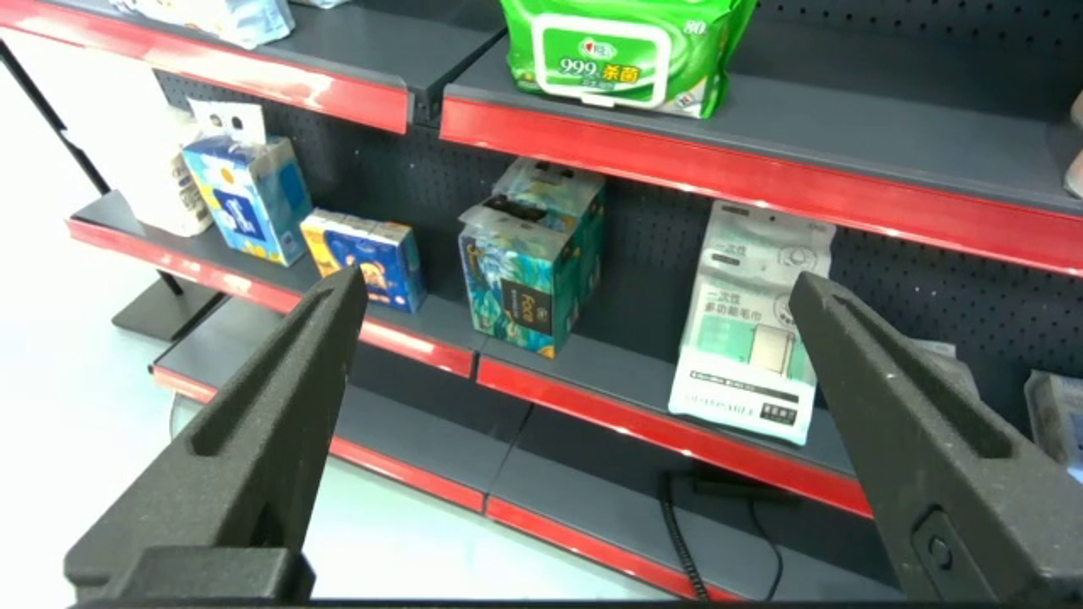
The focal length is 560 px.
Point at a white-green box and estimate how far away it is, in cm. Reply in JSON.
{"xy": [755, 322], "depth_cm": 70.3}
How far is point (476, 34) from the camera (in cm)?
58.3
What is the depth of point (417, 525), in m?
1.016
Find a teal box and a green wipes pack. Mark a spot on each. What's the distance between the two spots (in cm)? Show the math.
Teal box: pixel (533, 254), depth ≈ 64.6 cm
Green wipes pack: pixel (626, 49), depth ≈ 43.2 cm
Offset in the image plane ≈ 15.7 cm
Depth offset = 64.6 − 43.2 = 21.4 cm
Distance = √(offset in the image plane² + depth offset²) = √(15.7² + 21.4²) = 26.5 cm
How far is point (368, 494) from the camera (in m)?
1.054
